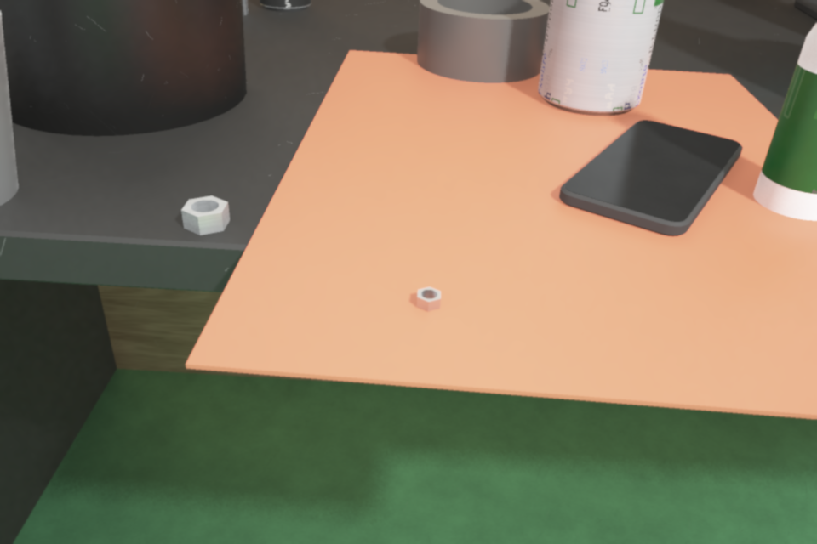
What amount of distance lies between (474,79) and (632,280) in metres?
0.28

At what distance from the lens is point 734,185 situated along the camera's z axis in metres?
0.41

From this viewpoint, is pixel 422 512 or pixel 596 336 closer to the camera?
pixel 596 336

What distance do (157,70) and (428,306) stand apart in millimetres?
248

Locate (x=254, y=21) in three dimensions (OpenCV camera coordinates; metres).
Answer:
(-0.149, -0.243, 0.686)

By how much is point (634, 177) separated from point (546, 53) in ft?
0.50

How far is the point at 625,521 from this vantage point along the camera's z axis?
1.05 meters

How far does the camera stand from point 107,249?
333 mm

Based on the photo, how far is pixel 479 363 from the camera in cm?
26.2

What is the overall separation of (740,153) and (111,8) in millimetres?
380

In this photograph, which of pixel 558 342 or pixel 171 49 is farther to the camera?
pixel 171 49

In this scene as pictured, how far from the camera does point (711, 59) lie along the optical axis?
0.64m

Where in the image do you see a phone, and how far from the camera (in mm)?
[654, 177], 391 mm

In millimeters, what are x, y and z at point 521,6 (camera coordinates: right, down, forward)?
(93, -220, 586)

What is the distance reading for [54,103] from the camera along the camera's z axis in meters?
0.42

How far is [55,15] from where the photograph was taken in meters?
0.39

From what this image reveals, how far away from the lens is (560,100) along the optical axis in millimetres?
497

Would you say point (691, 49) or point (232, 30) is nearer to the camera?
point (232, 30)
